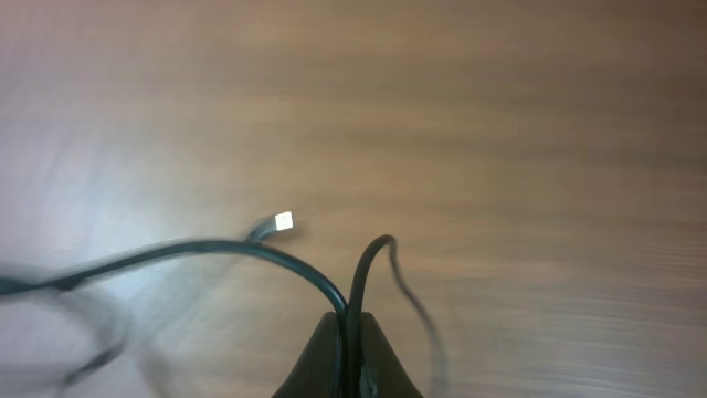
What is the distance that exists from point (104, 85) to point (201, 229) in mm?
178

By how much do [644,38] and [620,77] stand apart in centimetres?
6.1

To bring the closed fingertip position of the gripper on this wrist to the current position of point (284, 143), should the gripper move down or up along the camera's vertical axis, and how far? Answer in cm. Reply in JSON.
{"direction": "up", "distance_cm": 8.2}

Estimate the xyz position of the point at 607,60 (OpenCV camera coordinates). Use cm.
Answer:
(24.9, -13.3, 34.3)

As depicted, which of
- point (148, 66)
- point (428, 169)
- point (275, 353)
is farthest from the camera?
point (148, 66)

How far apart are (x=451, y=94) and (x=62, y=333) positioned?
1.191ft

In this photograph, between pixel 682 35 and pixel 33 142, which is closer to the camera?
pixel 33 142

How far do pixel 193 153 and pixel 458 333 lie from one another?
25.6cm

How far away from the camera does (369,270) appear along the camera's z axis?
0.890 feet

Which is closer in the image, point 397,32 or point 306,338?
point 306,338

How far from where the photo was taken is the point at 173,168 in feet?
0.987

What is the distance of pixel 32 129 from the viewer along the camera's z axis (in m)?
0.314

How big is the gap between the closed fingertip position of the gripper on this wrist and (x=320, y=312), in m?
0.174

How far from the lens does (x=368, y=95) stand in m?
0.328

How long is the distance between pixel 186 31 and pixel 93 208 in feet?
0.629

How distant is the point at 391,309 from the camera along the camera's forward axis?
261 mm

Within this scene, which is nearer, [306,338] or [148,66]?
[306,338]

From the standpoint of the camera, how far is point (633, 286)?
0.267 m

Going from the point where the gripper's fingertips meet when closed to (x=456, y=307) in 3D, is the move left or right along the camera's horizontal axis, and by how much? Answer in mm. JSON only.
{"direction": "right", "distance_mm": 78}

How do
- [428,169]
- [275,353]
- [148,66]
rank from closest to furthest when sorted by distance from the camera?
[275,353]
[428,169]
[148,66]

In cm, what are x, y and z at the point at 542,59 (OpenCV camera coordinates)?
(18.6, -13.4, 34.3)

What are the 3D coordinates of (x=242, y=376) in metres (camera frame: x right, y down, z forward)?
(-0.074, 0.123, 0.245)

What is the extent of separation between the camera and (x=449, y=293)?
0.266 metres

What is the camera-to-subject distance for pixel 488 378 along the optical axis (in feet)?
0.805

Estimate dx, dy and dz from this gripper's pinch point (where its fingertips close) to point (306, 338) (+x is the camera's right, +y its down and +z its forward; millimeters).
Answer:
(-31, 65, 159)

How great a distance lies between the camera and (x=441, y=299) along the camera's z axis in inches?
10.39

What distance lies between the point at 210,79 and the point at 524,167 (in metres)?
0.293
